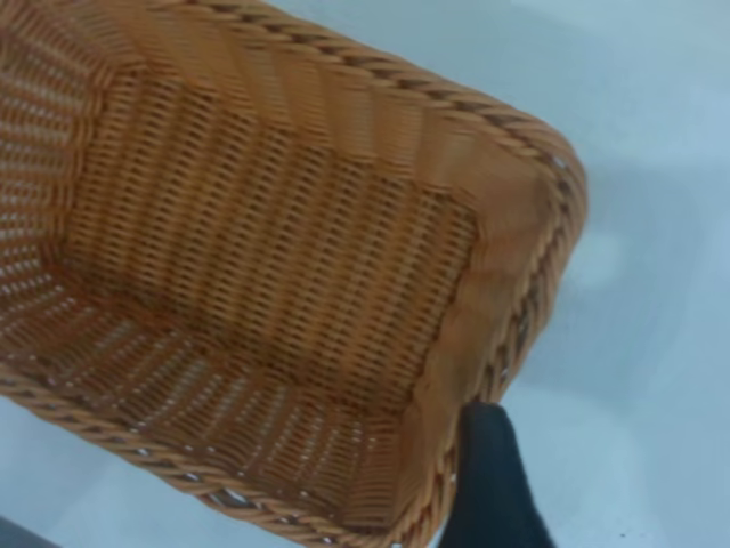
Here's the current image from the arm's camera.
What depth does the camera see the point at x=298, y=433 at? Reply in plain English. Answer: In this image, the depth of the point at x=298, y=433 is roughly 34.6 cm.
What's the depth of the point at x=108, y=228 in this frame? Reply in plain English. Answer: The camera's distance to the point at x=108, y=228 comes out to 39.2 cm.
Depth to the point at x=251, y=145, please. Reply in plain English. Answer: From the lens, the point at x=251, y=145 is about 37.4 cm away.
